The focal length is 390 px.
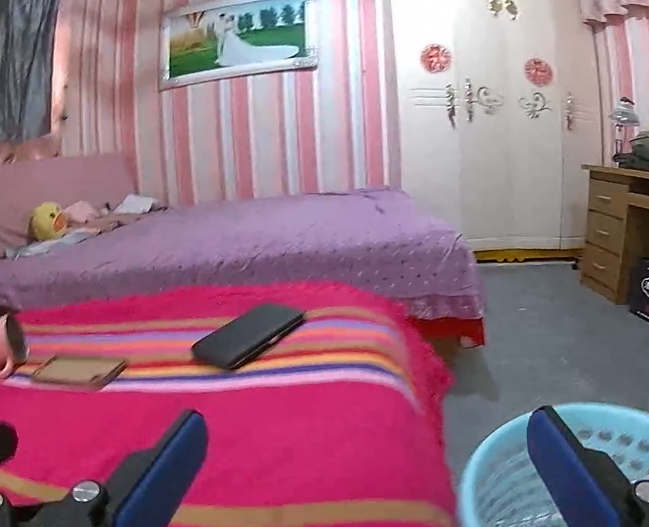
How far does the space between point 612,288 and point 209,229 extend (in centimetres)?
207.7

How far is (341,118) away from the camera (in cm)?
298.9

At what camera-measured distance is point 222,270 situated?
1.20 meters

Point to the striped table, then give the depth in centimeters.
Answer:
[301, 437], 31.1 centimeters

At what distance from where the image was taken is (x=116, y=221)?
2.24 m

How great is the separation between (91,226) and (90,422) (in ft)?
7.26

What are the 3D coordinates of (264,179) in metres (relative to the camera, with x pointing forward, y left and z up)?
(3.138, 0.494, 0.692)

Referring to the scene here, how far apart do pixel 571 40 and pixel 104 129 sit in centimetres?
379.1

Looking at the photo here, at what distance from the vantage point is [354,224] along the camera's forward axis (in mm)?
1437

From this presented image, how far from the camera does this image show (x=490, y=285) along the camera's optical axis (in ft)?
6.95

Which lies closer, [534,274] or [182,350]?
[182,350]

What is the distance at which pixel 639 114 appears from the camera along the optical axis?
165.4 cm

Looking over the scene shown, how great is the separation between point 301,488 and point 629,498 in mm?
246

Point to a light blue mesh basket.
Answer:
(498, 507)

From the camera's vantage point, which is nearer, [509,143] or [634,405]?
[634,405]

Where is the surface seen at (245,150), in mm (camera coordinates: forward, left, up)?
(3081, 654, 927)

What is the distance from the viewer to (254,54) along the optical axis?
2852 mm

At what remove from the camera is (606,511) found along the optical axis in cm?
5.2
